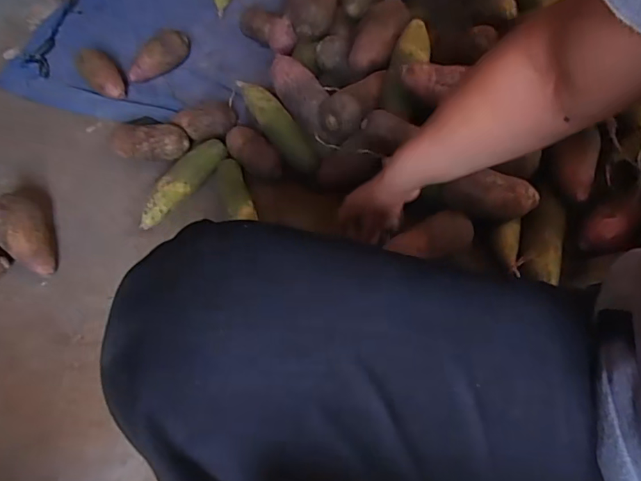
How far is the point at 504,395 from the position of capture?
0.839ft

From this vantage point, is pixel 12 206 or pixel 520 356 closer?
pixel 520 356

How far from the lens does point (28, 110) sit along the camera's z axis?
101.2cm

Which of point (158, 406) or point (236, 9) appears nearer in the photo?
point (158, 406)

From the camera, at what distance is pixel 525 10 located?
2.598ft

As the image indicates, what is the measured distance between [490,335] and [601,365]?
0.293 ft

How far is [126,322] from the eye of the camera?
21.3cm

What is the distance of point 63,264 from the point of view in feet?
2.531

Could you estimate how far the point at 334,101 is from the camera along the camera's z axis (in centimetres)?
76.4

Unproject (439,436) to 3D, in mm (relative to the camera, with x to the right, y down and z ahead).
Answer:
(59, 98, 240)

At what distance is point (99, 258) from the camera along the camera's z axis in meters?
0.778

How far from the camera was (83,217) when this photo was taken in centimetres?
82.5

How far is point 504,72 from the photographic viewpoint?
0.343 metres

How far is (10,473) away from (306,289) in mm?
618

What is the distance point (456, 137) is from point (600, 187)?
1.349 ft

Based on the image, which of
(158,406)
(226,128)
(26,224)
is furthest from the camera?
(226,128)

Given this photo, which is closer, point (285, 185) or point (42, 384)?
point (42, 384)

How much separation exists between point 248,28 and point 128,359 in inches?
40.42

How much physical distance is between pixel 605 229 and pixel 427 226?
0.256 metres

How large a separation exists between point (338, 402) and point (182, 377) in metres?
0.069

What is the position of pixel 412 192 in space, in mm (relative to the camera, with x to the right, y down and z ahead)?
(100, -52, 525)

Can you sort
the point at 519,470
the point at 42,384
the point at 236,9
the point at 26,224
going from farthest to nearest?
the point at 236,9, the point at 26,224, the point at 42,384, the point at 519,470

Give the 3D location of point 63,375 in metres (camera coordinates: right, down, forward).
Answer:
(-0.366, 0.193, 0.685)
